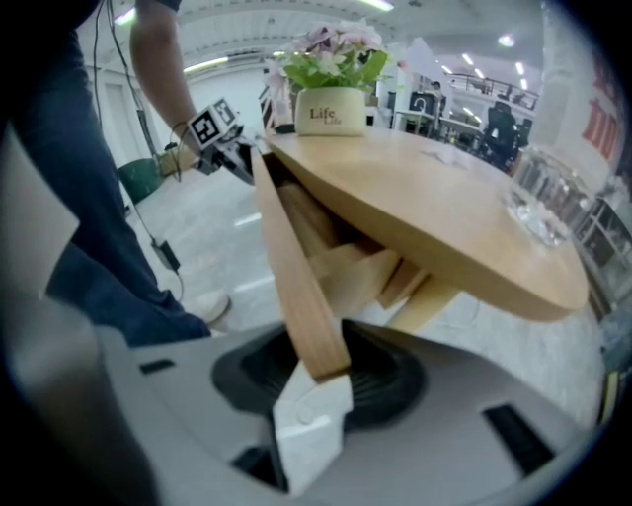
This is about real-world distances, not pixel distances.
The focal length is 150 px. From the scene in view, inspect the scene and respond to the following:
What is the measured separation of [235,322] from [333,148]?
22.49 inches

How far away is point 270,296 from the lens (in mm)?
519

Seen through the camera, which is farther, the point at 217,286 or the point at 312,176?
the point at 217,286

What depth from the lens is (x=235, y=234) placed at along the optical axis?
0.769 m

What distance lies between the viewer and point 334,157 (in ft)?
0.362

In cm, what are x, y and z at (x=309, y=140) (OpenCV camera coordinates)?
(-1.5, -15.2, 18.1)

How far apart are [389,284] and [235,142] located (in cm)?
39.7

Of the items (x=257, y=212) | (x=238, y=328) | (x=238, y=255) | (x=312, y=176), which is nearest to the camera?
(x=312, y=176)

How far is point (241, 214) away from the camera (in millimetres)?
915

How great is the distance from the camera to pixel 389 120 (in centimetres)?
266.4

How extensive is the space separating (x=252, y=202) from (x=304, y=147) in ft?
3.422

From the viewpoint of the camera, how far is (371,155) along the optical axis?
4.75 inches

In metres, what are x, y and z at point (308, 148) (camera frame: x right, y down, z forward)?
(-0.013, -0.106, 0.139)

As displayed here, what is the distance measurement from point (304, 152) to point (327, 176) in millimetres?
63

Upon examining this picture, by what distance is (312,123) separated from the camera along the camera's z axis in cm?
19.8

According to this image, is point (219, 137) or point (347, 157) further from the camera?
point (219, 137)

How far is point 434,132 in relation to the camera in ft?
7.376
